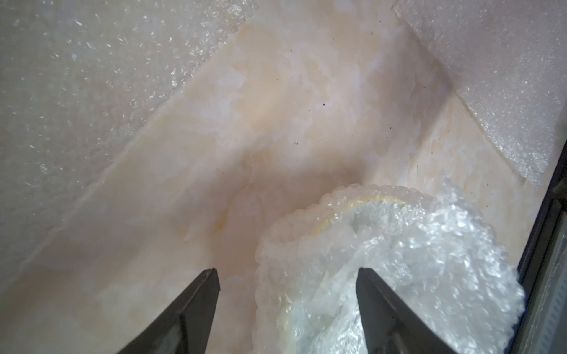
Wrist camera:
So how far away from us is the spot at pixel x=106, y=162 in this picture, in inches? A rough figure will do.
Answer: 5 in.
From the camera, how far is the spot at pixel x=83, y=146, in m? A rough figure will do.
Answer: 0.12 m.
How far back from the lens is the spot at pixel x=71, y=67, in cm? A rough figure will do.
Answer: 12 cm.
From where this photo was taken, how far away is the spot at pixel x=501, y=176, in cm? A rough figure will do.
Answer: 26 cm.
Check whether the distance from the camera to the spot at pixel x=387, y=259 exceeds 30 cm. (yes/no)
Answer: No.
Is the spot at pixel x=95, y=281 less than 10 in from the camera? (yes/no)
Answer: Yes.
